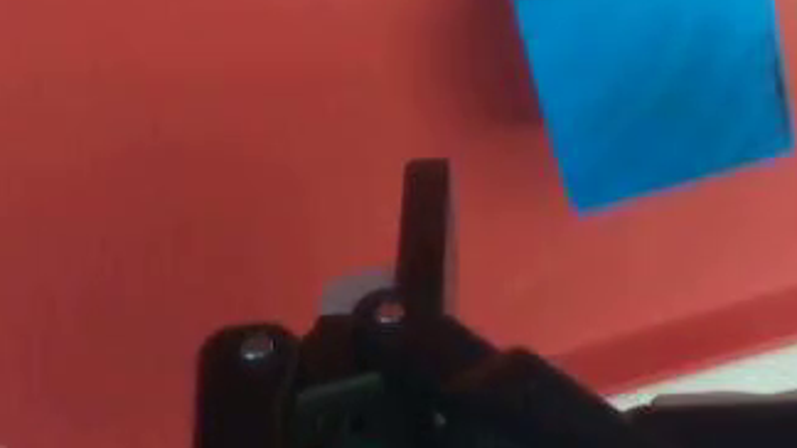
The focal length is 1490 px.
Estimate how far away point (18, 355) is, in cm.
37.9
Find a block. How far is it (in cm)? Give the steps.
Pixel: (648, 38)
Opposite edges: (528, 73), (774, 2)
Apparent span = √((774 - 528)² + (73 - 2)²) = 256 px
Physical span ≈ 5.0 cm
Distance = focal length × physical span / apparent span = 1490 × 5.0 / 256 = 29.1 cm
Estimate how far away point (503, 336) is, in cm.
38.9
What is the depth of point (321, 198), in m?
0.36
